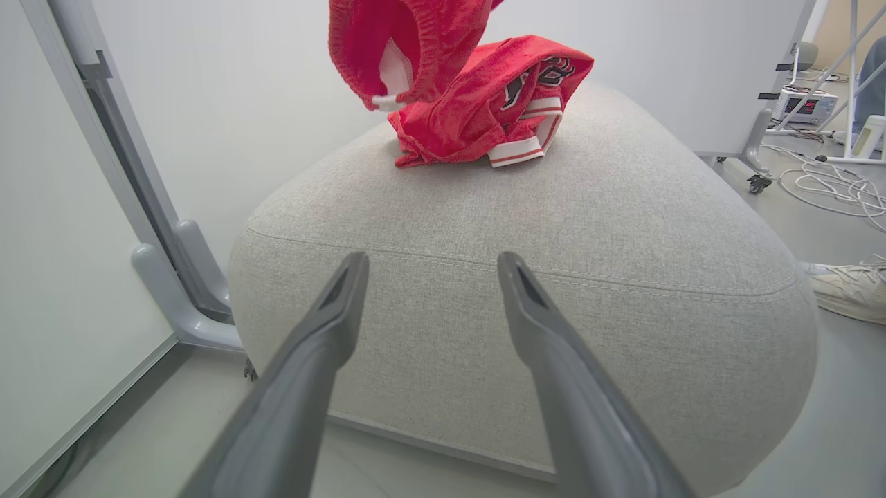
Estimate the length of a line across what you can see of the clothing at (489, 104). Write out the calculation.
True size ≈ 20.6 cm
Endpoints: (390, 122), (575, 89)
Size in the image = √((575 − 390)² + (122 − 89)²) = 188 px
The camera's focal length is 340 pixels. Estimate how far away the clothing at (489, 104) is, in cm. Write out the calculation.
Depth = focal length × true size / size in the image = 340 × 20.6 / 188 = 37.3 cm
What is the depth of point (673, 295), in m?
0.24
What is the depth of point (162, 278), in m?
0.53
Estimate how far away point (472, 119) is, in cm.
32.2
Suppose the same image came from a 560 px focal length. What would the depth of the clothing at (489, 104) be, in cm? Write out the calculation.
Depth = focal length × true size / size in the image = 560 × 20.6 / 188 = 61.4 cm
